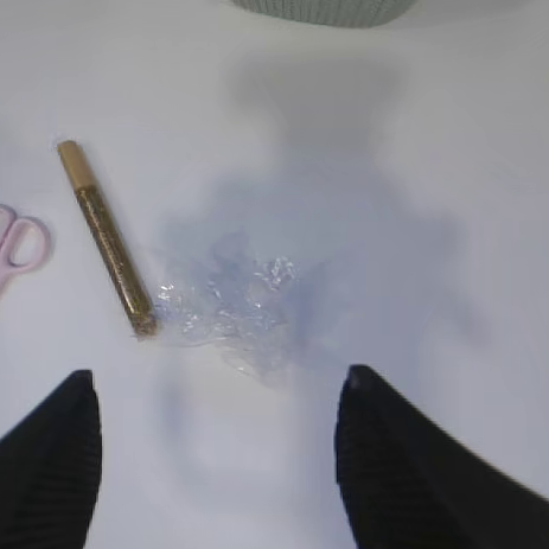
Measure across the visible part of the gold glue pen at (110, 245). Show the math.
Actual size ≈ 13.0 cm
Opposite edges: (64, 141), (151, 336)
Apparent size = √((151 - 64)² + (336 - 141)²) = 214 px
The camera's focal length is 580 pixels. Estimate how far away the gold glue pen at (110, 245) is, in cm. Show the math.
Distance from the camera = focal length · actual size / apparent size = 580 · 13.0 / 214 = 35.2 cm
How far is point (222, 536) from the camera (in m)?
0.326
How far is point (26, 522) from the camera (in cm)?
7.8
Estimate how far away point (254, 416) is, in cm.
33.2
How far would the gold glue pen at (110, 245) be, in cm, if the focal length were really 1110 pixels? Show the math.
Distance from the camera = focal length · actual size / apparent size = 1110 · 13.0 / 214 = 67.4 cm
